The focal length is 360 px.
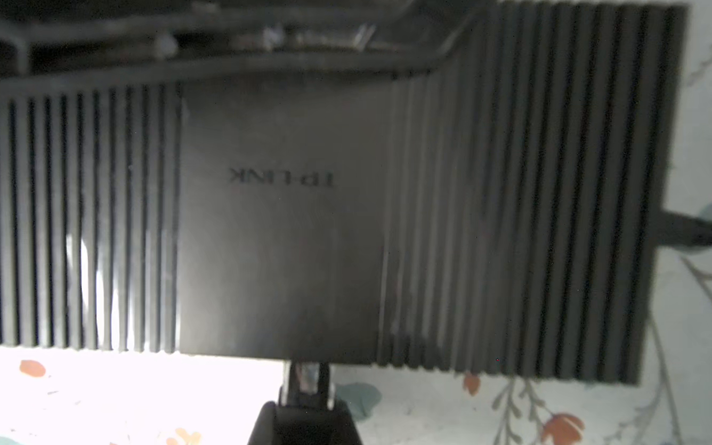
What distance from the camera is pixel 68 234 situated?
6.2 cm

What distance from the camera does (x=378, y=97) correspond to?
0.067 meters

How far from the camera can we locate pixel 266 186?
0.215ft

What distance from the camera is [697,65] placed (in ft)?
0.329

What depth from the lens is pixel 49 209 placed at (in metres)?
0.062

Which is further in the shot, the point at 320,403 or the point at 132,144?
the point at 320,403

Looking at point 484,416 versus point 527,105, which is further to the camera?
point 484,416

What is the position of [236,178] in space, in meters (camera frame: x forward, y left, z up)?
(0.065, 0.023, 0.008)

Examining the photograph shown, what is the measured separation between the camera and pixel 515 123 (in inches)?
2.75

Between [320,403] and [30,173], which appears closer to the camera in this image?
[30,173]

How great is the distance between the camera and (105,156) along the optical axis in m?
0.061

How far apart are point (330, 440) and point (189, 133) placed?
70 mm

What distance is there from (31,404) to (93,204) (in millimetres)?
79

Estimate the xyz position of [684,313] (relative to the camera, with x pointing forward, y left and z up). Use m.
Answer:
(0.112, -0.088, -0.023)

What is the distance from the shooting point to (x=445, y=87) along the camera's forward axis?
6.8cm

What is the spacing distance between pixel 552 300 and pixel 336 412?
0.170 ft

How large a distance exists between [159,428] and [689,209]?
15.7 cm
